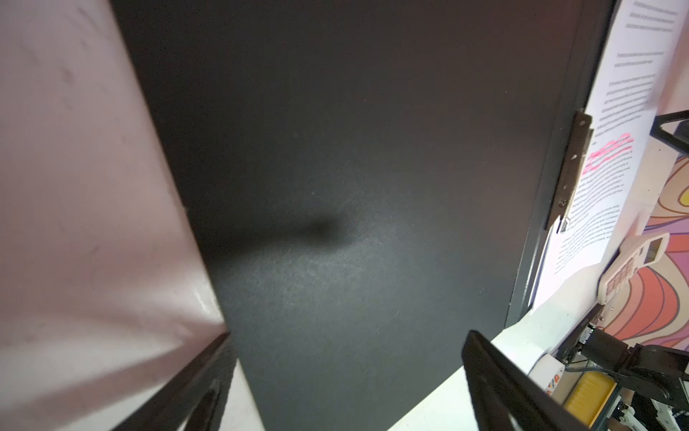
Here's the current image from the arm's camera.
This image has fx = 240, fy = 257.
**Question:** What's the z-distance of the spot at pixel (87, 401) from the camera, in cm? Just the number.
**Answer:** 7.2

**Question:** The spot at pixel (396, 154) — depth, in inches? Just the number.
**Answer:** 4.1

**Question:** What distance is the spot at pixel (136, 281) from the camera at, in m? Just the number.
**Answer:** 0.070

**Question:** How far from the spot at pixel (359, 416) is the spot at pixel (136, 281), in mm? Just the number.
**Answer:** 151

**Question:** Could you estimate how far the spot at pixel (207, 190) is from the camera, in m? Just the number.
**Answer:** 0.072

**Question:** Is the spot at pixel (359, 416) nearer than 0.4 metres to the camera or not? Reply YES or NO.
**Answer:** YES.

